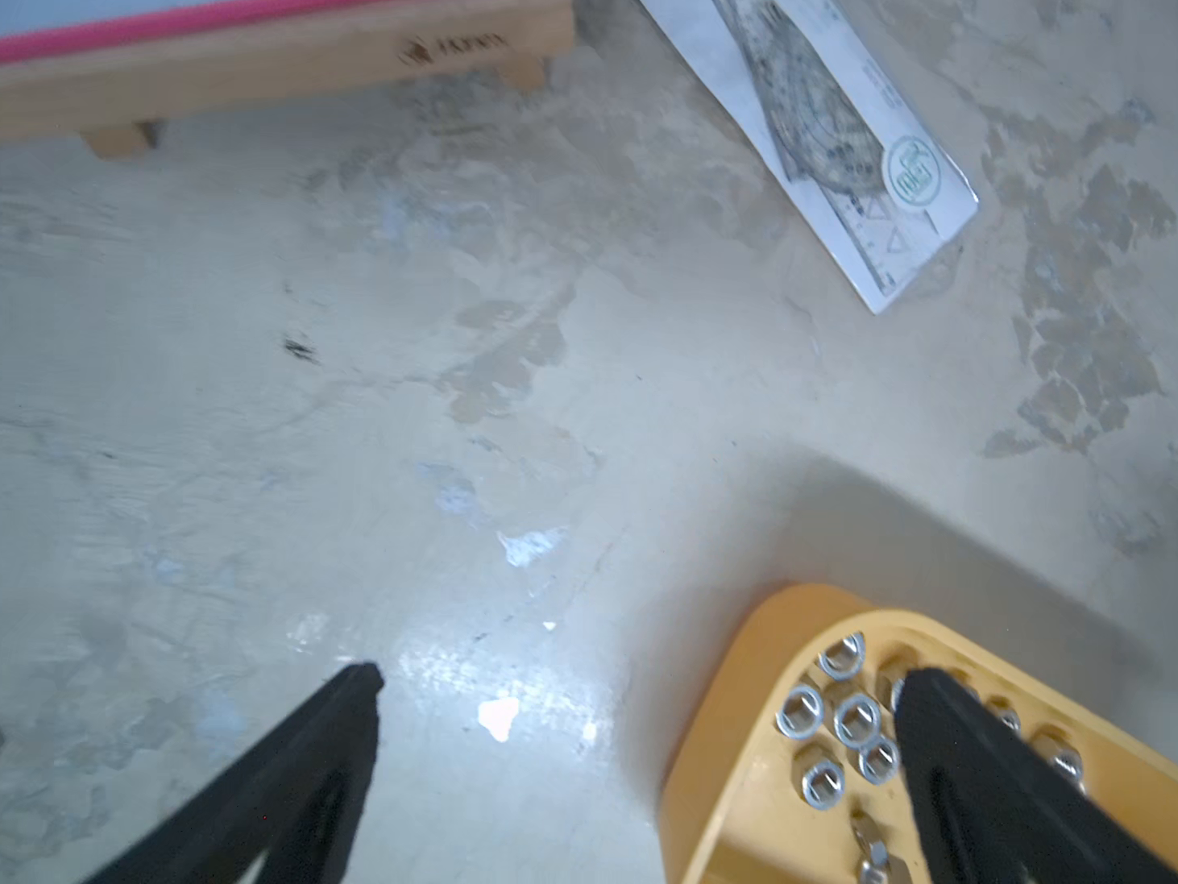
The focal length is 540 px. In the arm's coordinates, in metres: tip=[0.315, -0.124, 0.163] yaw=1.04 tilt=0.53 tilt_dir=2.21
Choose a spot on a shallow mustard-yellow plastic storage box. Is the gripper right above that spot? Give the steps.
Shallow mustard-yellow plastic storage box: pixel (740, 828)
Going straight down, the gripper lands at: (576, 516)
Offset right in the picture ≈ 0.074 m
Offset up in the picture ≈ -0.138 m
Picture right, in the arm's axes = (cos(yaw), sin(yaw)) = (cos(1.04), sin(1.04)) = (0.506, 0.862)
Picture up, in the arm's axes = (-sin(yaw), cos(yaw)) = (-0.862, 0.506)
Move = offset right × picture right + offset up × picture up = 0.074 × (0.506, 0.862) + (-0.138) × (-0.862, 0.506) = (0.156, -0.006) m
Goal = tip + move = (0.315, -0.124) + (0.156, -0.006) = (0.471, -0.130) m
Length of the move = √(0.156² + (-0.006)²) = 0.156 m
Lined up (within 0.02 m)? 0.156 ≥ 0.02, so no
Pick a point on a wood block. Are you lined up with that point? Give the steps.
Wood block: pixel (482, 26)
Going straight down, the gripper lands at: (576, 516)
Offset right in the picture ≈ -0.034 m
Offset up in the picture ≈ 0.163 m
Picture right, in the arm's axes = (cos(yaw), sin(yaw)) = (cos(1.04), sin(1.04)) = (0.506, 0.862)
Picture up, in the arm's axes = (-sin(yaw), cos(yaw)) = (-0.862, 0.506)
Move = offset right × picture right + offset up × picture up = -0.034 × (0.506, 0.862) + 0.163 × (-0.862, 0.506) = (-0.158, 0.053) m
Goal = tip + move = (0.315, -0.124) + (-0.158, 0.053) = (0.157, -0.071) m
Length of the move = √((-0.158)² + 0.053²) = 0.167 m
Lined up (within 0.02 m)? 0.167 ≥ 0.02, so no
